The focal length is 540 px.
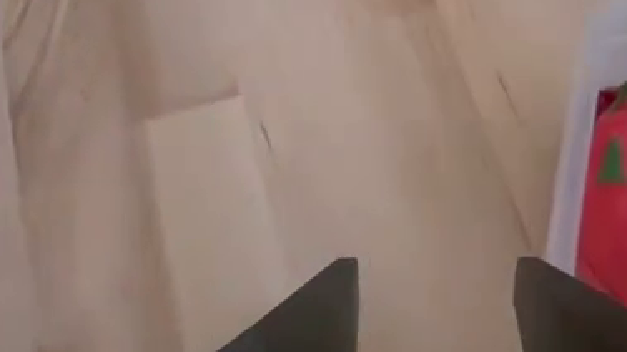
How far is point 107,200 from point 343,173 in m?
0.09

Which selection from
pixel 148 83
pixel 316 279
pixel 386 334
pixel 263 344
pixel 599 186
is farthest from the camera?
pixel 148 83

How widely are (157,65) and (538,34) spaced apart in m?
0.16

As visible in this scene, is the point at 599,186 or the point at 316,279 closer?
the point at 316,279

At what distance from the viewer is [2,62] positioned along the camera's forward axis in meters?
0.25

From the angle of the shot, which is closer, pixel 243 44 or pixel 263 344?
pixel 263 344

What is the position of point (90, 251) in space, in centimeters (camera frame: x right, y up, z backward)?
(-8.2, -2.9, -21.5)

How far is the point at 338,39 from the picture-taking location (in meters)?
0.23

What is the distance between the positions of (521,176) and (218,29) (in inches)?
5.64

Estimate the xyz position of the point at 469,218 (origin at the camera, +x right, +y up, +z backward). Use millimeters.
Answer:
(60, -16, -201)

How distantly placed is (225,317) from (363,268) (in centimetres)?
5.3

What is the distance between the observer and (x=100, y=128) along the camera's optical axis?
0.23 m

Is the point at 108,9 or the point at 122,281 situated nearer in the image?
the point at 122,281

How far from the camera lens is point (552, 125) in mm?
209

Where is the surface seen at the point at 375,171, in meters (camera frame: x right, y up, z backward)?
(0.025, 0.002, -0.212)

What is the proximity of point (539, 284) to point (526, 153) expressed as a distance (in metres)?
0.13

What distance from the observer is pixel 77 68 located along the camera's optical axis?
0.801 ft

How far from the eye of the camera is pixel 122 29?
0.25 meters

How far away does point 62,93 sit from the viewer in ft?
0.79

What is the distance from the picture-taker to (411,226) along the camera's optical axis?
0.665ft

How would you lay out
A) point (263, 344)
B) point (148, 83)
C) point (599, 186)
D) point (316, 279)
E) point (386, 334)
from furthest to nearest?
point (148, 83)
point (386, 334)
point (599, 186)
point (316, 279)
point (263, 344)

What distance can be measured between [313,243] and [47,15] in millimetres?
158

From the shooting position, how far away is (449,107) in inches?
8.55
